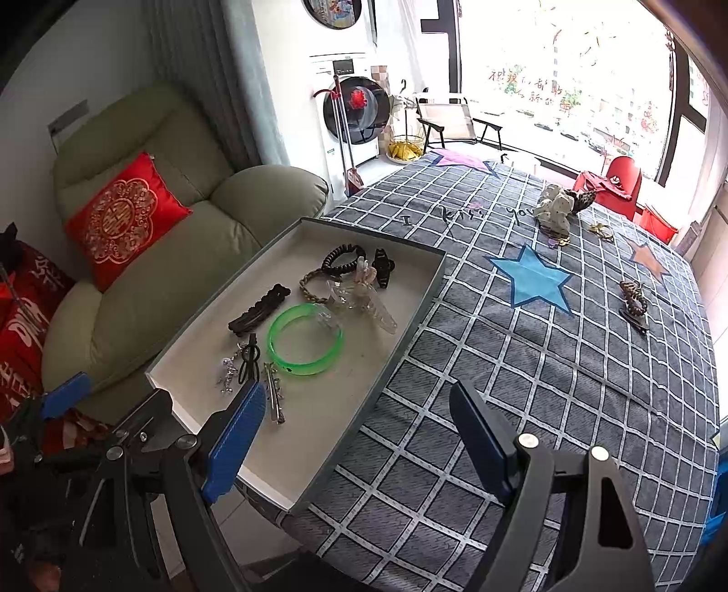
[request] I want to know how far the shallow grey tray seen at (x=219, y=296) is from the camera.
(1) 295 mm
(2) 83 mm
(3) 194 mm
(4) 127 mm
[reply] (1)
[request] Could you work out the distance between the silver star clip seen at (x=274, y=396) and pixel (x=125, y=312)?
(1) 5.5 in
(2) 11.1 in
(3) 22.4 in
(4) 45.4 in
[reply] (3)
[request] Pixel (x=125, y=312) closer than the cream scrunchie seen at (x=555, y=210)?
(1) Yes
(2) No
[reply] (2)
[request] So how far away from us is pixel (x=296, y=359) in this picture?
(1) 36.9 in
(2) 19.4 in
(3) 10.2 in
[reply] (3)
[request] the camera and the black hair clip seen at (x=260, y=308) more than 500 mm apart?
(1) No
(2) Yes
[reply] (1)
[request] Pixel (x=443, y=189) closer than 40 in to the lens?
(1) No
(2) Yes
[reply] (2)
